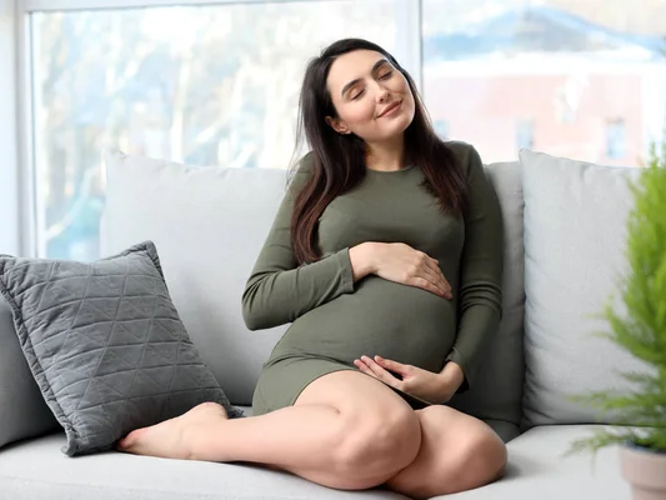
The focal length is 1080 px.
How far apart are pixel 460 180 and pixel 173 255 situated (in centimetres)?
67

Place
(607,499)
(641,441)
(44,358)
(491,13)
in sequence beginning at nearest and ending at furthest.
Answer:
(641,441) < (607,499) < (44,358) < (491,13)

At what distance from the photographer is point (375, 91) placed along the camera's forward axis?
7.41 ft

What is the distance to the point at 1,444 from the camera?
6.74 feet

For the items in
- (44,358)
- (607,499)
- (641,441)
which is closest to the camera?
(641,441)

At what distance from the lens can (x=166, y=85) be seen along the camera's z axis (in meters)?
3.40

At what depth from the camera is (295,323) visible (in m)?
2.22

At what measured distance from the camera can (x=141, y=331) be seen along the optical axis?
2.19 metres

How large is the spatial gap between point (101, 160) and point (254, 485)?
191cm

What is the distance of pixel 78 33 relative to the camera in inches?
136

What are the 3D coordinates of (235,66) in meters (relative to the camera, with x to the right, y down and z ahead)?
(-0.30, -0.56, 3.34)

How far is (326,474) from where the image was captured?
1793 millimetres

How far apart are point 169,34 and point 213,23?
0.49 feet

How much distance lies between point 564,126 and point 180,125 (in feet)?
3.86

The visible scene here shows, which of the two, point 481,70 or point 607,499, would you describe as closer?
point 607,499

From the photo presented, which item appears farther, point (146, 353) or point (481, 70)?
point (481, 70)

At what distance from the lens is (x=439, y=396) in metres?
2.10

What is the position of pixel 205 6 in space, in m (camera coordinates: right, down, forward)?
(-0.39, -0.75, 3.34)

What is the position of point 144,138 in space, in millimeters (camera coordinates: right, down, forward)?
(-598, -354, 3430)

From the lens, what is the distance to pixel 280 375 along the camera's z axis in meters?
2.11

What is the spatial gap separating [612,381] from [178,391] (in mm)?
880

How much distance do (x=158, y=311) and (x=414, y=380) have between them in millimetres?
564
